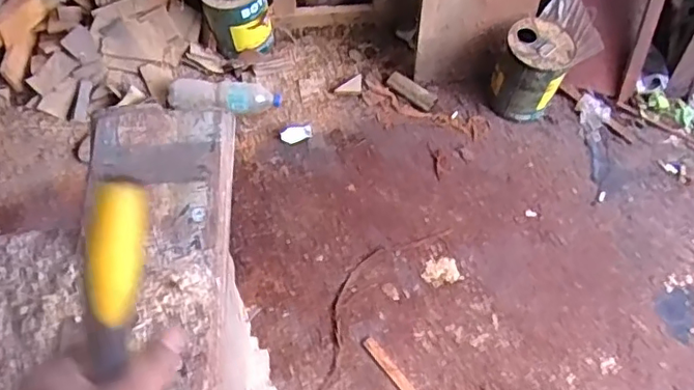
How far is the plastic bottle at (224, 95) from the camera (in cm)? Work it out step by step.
Endpoints: (168, 92), (281, 101)
Physical span ≈ 29.0 cm
Apparent span = √((281 - 168)² + (101 - 92)²) = 113 px
Focal length ≈ 600 px
Distance from the camera = focal length × physical span / apparent span = 600 × 29.0 / 113 = 154.0 cm
